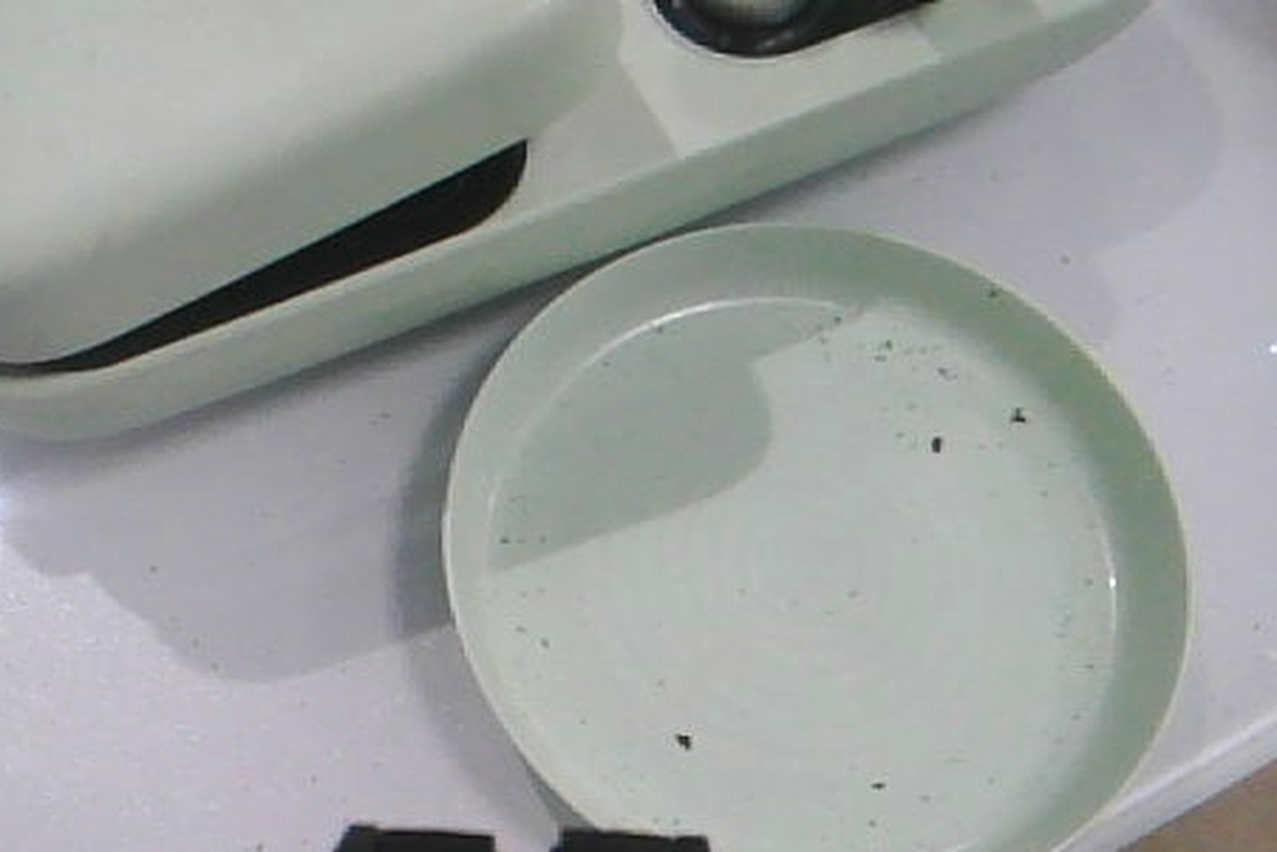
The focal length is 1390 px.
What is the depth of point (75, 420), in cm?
32.3
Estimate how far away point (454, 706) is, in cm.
35.2
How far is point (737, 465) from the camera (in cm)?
37.7
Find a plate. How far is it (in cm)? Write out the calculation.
Location: (819, 564)
Opposite edges: (479, 392), (1153, 735)
Size in pixels = √((1153 − 479)² + (735 − 392)²) = 756 px
True size ≈ 18.7 cm
Depth = focal length × true size ÷ size in pixels = 1390 × 18.7 ÷ 756 = 34.4 cm
